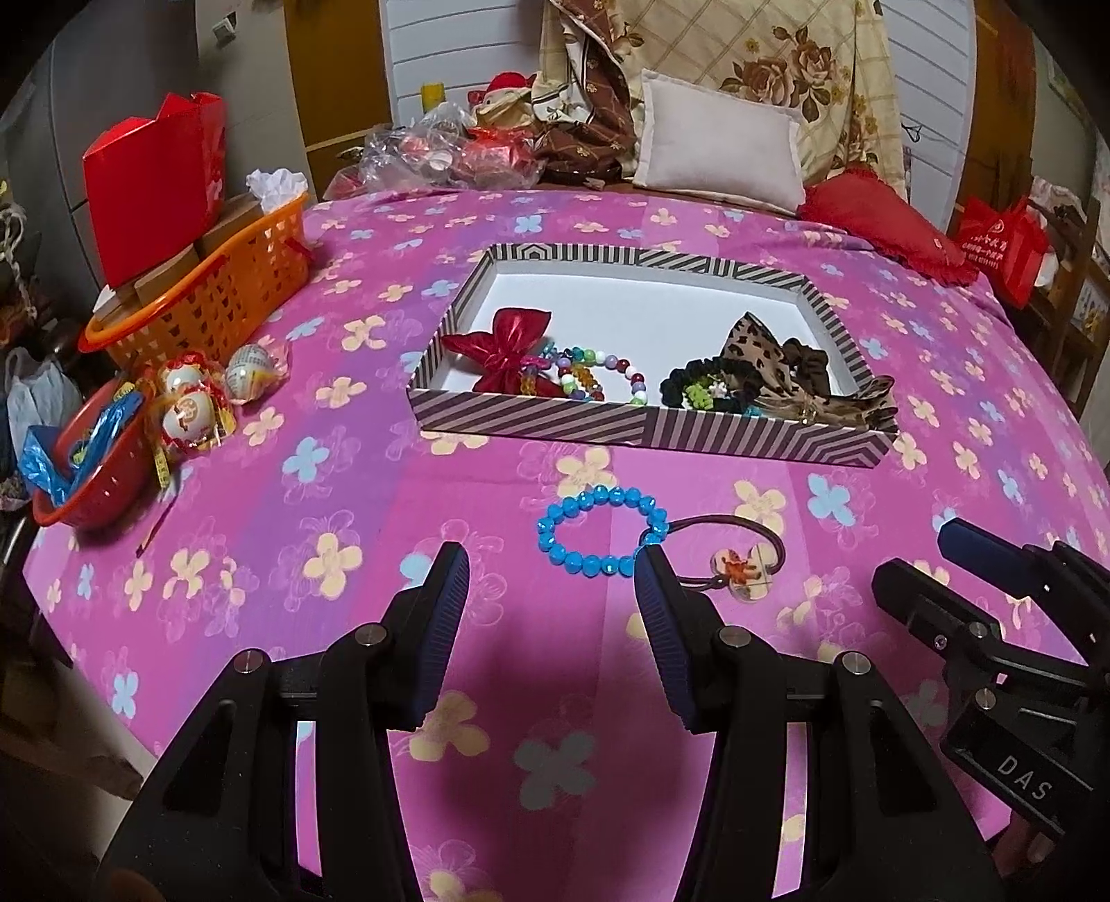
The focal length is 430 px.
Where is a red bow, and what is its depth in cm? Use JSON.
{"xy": [502, 347], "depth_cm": 30.0}
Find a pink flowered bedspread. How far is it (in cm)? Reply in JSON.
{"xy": [277, 513], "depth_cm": 23.8}
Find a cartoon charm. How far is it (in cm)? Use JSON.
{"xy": [744, 569], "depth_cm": 20.0}
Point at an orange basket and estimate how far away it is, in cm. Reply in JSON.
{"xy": [221, 292], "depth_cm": 32.1}
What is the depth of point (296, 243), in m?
0.404
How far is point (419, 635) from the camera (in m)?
0.084
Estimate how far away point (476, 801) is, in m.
0.138
